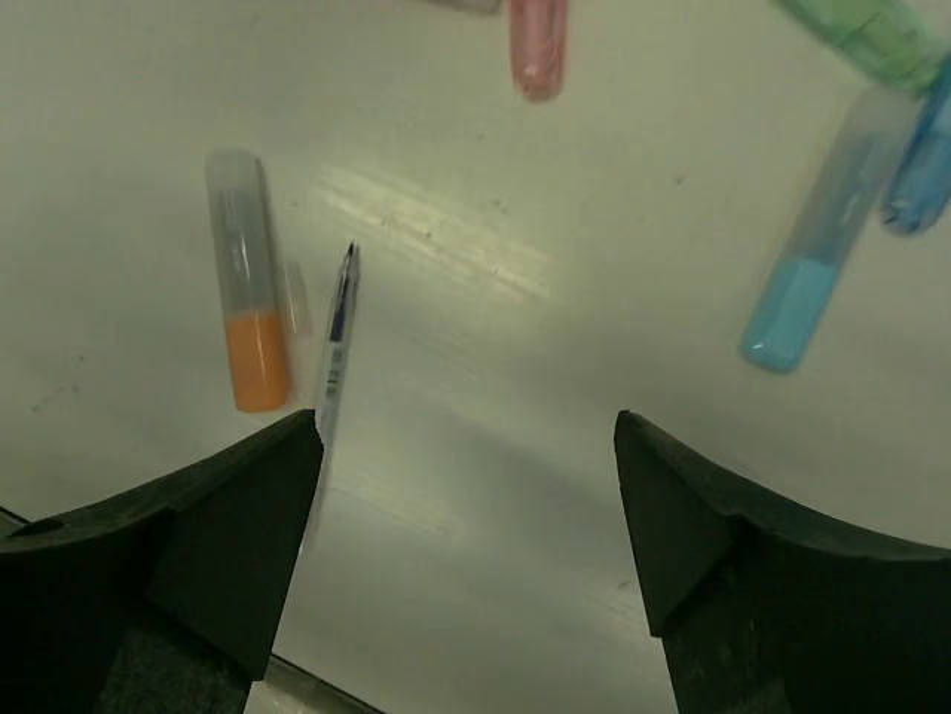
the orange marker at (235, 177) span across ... 2.5 centimetres.
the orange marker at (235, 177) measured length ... 12.2 centimetres.
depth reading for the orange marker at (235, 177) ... 26.3 centimetres.
